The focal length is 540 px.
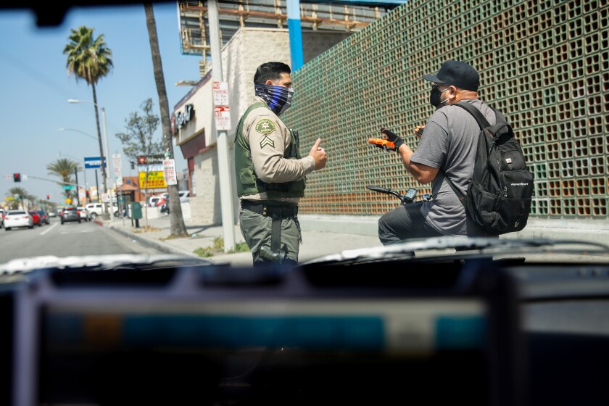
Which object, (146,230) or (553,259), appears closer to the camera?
(553,259)

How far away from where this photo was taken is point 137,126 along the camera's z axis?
2084 centimetres

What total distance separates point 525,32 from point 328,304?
6.38 metres

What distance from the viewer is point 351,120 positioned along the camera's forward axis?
10430 mm

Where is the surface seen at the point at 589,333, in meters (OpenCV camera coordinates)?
(0.56, 0.26, 1.06)

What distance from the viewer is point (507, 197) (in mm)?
2719

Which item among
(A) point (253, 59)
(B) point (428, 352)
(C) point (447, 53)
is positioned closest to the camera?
(B) point (428, 352)

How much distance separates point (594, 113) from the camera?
5.47m

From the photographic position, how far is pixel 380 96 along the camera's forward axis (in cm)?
947

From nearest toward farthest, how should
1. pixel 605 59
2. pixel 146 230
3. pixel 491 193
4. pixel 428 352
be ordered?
pixel 428 352, pixel 491 193, pixel 605 59, pixel 146 230

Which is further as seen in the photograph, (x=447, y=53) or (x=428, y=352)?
(x=447, y=53)

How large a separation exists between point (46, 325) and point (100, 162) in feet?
131

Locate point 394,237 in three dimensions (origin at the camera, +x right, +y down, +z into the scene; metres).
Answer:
(0.55, 0.21, 3.29)

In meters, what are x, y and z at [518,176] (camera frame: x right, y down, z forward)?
(1.08, -0.13, 2.72)

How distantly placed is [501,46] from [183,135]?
19761 millimetres

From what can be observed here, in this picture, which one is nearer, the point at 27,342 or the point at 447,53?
the point at 27,342

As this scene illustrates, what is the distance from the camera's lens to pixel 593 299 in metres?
1.04

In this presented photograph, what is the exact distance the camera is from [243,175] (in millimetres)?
3125

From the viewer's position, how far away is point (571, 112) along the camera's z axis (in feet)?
18.9

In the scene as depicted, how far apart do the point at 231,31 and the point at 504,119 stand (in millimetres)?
25106

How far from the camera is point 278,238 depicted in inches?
119

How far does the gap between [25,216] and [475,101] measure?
37454mm

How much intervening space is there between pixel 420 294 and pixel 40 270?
920mm
